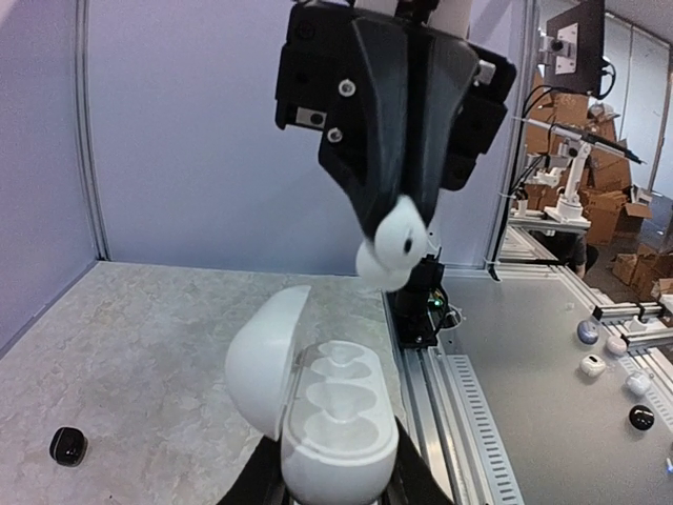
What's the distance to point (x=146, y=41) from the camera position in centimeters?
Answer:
63.5 cm.
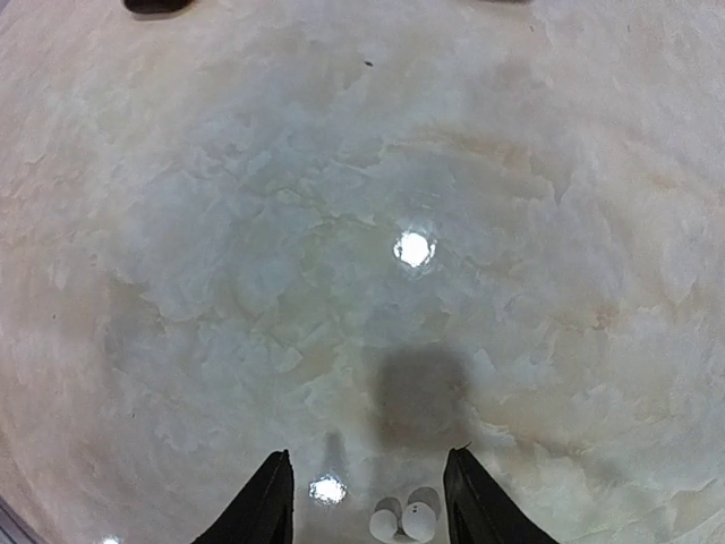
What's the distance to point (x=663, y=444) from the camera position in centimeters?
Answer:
12.9 cm.
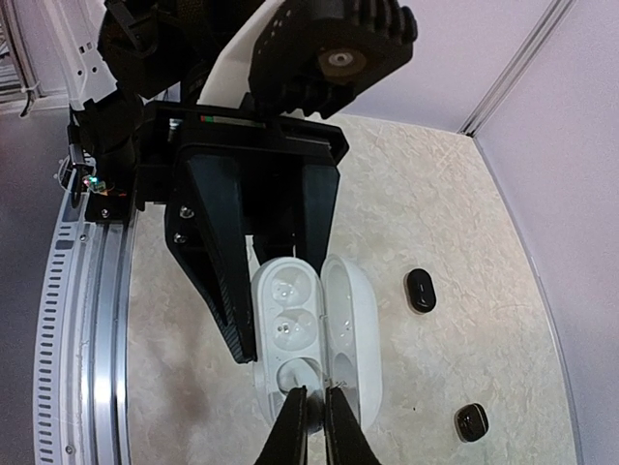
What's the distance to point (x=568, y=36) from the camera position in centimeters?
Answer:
44.5 cm.
